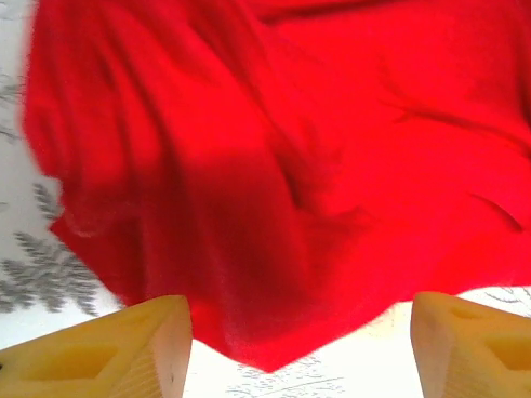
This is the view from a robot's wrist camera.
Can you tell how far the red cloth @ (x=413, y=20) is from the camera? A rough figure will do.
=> 18 centimetres.
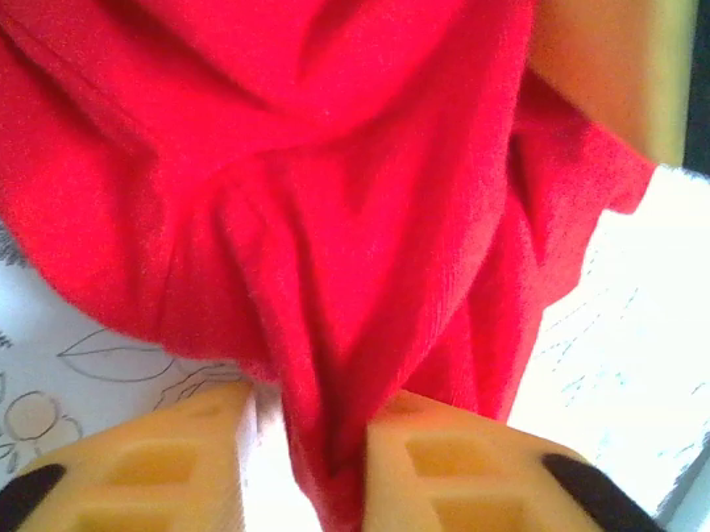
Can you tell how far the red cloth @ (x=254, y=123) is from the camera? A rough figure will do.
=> 8 centimetres.
